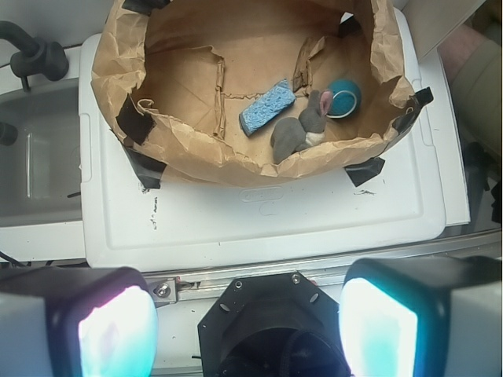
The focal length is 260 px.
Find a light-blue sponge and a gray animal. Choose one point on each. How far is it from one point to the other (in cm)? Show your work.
Light-blue sponge: at (280, 96), depth ≈ 28.8 cm
Gray animal: at (294, 135), depth ≈ 25.3 cm
Offset in the image plane ≈ 5.2 cm
Depth offset = 28.8 - 25.3 = 3.5 cm
Total distance = √(offset in the image plane² + depth offset²) = √(5.2² + 3.5²) = 6.3 cm
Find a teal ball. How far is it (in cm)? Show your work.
Pixel: (346, 92)
Edges: (344, 79), (344, 116)
Apparent size = 116 - 79 = 37 px
True size ≈ 4.0 cm
Depth = focal length · true size / apparent size = 260 · 4.0 / 37 = 28.1 cm
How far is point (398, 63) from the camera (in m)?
0.189
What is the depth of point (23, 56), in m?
0.287
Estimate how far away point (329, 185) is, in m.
0.294
